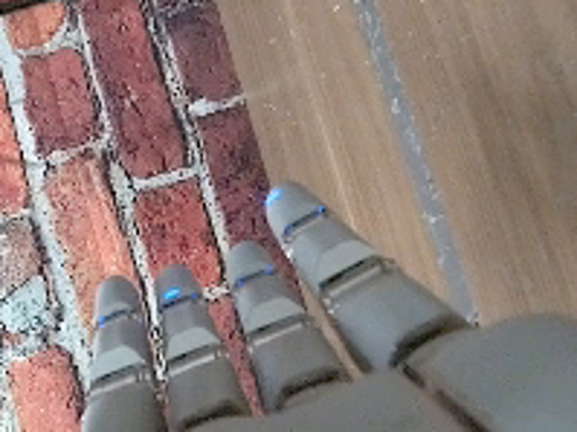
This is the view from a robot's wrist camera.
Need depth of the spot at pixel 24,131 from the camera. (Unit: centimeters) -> approximately 52.0 cm
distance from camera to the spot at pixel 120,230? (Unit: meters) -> approximately 0.516 m
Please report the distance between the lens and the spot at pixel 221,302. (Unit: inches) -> approximately 20.6 in
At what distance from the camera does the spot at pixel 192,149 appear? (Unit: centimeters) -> approximately 54.5 cm
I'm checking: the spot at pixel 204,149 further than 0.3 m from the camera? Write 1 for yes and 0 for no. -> 1
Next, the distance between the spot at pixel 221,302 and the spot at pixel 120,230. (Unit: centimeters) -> approximately 9.9 cm
